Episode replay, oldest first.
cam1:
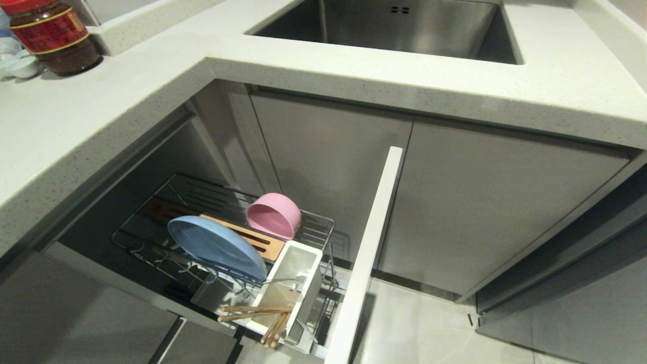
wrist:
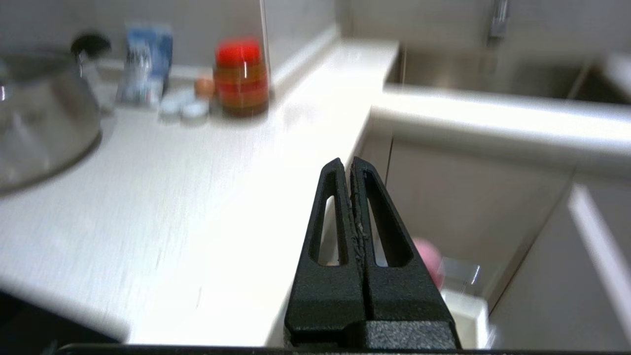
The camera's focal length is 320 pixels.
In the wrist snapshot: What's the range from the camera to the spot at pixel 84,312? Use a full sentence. The camera sees the spot at pixel 84,312 at a depth of 27.8 cm.
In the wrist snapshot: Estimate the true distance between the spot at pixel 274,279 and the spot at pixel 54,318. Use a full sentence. The distance separating the spot at pixel 274,279 and the spot at pixel 54,318 is roughly 18.1 cm.
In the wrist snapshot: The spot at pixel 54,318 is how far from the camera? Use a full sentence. The camera depth at the spot at pixel 54,318 is 26.1 cm.
